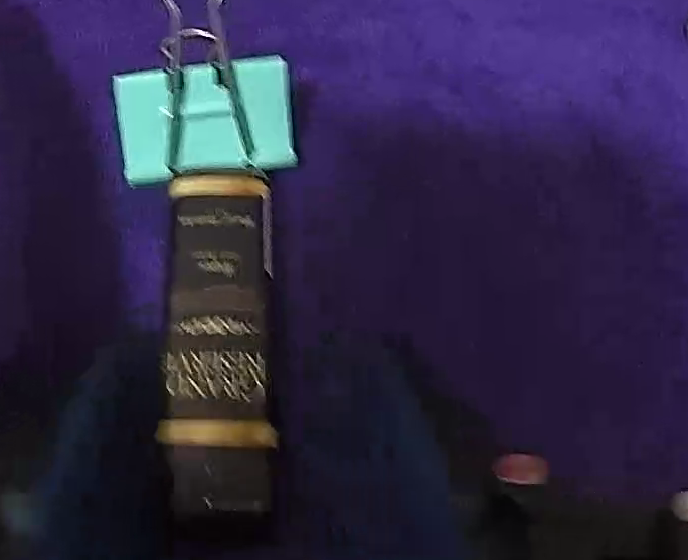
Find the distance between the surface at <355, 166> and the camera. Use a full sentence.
In this image, the depth of the surface at <355, 166> is roughly 15.4 centimeters.
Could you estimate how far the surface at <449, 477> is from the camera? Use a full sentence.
The camera sees the surface at <449, 477> at a depth of 8.0 centimeters.
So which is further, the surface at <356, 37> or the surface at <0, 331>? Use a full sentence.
Of the surface at <356, 37> and the surface at <0, 331>, the one sitting further away is the surface at <356, 37>.
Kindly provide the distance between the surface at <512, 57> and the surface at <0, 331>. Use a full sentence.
The Euclidean distance from the surface at <512, 57> to the surface at <0, 331> measures 16.3 centimeters.
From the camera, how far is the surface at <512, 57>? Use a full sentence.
The distance from the camera to the surface at <512, 57> is 18.2 centimeters.
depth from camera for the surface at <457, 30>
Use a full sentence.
The camera depth at the surface at <457, 30> is 18.4 centimeters.
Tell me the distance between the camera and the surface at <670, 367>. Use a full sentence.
Relative to the camera, the surface at <670, 367> sits at a depth of 14.2 centimeters.
